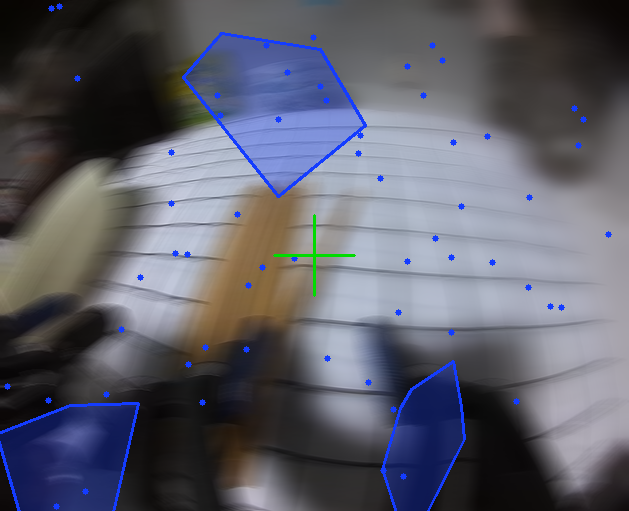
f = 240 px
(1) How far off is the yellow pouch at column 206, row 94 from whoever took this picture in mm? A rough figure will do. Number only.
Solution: 391
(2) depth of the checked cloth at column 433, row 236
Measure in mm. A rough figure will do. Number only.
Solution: 167
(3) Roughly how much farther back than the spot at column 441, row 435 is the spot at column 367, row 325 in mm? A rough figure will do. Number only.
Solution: 73
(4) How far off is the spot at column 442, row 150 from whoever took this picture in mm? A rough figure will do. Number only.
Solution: 250
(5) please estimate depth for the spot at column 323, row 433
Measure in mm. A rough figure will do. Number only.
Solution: 98
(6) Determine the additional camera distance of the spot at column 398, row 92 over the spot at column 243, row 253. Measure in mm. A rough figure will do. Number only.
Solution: 194
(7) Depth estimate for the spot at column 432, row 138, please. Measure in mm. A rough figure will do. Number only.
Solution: 258
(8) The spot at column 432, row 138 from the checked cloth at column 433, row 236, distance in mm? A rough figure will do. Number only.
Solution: 184
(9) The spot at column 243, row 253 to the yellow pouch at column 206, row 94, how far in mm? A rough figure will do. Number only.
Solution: 473
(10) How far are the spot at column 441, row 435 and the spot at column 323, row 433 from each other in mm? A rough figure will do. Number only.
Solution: 70
